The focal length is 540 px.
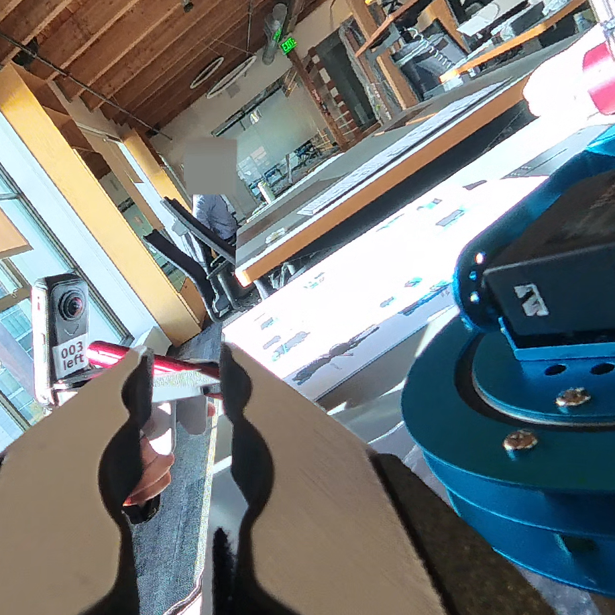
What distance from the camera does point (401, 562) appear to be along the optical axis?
0.242 ft

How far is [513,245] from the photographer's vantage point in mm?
146

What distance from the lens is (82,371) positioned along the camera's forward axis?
430mm

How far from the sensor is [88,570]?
6.4 cm

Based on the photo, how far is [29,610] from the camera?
0.056 metres

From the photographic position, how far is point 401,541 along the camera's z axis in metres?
0.077

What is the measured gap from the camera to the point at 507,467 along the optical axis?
0.375 ft

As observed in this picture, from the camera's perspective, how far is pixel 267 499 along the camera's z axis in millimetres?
82
